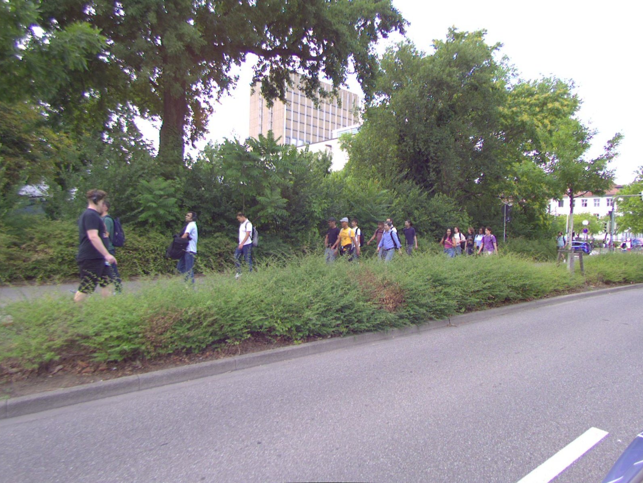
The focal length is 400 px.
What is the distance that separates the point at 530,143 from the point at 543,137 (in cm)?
690

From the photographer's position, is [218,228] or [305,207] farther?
[305,207]

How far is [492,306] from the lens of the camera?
312 inches

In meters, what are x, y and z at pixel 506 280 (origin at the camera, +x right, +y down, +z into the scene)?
(3.83, 0.77, 8.19)

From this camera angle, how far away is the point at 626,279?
13255 mm

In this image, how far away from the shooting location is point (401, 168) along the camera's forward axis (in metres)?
22.3

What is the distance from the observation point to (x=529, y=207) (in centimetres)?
2588

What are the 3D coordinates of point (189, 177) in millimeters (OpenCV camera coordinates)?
(-4064, -1897, 12423)

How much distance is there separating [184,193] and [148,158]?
1647 millimetres

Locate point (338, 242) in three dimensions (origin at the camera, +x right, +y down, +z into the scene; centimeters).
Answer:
(47, 2, 1101)

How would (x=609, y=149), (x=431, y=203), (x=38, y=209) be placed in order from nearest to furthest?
(x=38, y=209), (x=609, y=149), (x=431, y=203)

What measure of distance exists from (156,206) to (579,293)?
11135 mm

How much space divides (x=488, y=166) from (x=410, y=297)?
14.9m

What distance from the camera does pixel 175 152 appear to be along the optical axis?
1243cm

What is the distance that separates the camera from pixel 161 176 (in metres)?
11.3

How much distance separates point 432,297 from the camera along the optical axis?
6.70 metres

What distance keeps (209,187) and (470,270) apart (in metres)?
7.46

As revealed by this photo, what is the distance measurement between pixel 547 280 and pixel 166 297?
871 cm

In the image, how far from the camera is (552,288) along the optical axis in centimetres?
986

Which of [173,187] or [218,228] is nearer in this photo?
[173,187]

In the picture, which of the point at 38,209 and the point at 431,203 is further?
the point at 431,203

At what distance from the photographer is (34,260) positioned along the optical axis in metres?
8.74

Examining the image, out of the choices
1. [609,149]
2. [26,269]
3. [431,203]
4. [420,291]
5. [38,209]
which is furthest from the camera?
[431,203]
